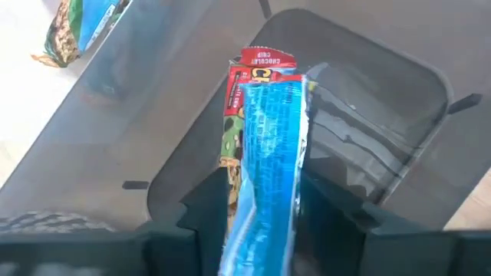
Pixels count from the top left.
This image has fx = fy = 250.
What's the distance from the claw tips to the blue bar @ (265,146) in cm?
about 1.6 centimetres
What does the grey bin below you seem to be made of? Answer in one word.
plastic
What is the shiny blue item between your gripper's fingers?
a wrapped snack bar
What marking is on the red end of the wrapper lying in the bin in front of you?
printed lettering
